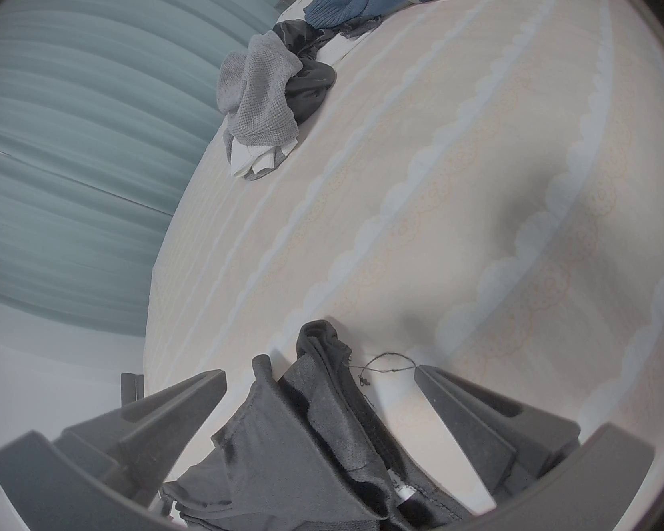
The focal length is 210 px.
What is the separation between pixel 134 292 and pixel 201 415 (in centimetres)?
218.3

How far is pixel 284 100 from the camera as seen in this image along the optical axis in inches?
6.93

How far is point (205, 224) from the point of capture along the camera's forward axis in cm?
39.1

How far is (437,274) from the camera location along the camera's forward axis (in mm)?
103

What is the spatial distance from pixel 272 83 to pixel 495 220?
9.27 inches

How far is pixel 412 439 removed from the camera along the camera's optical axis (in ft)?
0.277

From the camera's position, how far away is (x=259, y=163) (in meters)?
0.244

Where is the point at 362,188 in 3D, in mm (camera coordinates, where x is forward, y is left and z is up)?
(148, -23, 57)

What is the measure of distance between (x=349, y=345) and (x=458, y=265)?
0.077 meters

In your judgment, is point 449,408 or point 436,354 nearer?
point 449,408

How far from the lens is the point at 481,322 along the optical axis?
0.084m

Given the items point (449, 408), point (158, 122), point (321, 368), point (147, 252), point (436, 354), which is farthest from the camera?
point (147, 252)

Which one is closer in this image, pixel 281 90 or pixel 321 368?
pixel 321 368

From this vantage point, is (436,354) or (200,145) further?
(200,145)

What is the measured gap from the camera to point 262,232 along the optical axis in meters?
0.221

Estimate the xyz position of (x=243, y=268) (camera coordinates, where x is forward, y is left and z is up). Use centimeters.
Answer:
(22.8, 10.3, -0.3)

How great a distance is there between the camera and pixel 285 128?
0.198m

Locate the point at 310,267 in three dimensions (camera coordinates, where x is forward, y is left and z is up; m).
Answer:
(0.161, 0.017, -0.001)

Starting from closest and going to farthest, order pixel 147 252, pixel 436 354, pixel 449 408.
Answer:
1. pixel 449 408
2. pixel 436 354
3. pixel 147 252

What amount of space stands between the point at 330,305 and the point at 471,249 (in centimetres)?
9.1

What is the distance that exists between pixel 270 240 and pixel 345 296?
0.111 meters

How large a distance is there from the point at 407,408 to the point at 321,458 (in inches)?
2.56

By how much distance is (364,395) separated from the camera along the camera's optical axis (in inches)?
4.21
